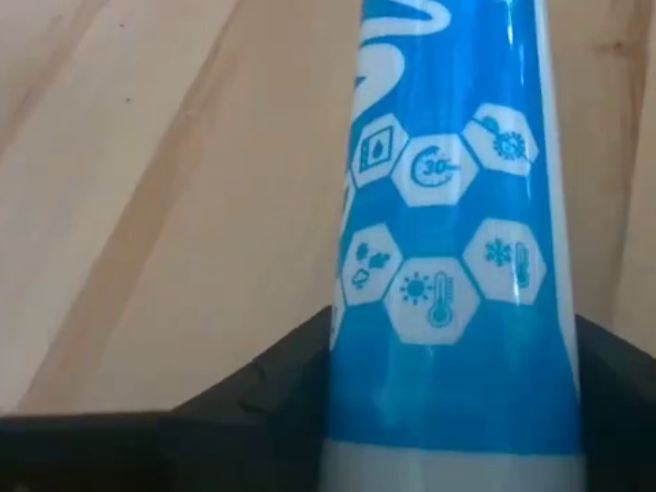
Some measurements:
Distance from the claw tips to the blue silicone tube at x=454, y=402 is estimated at 4.1cm.
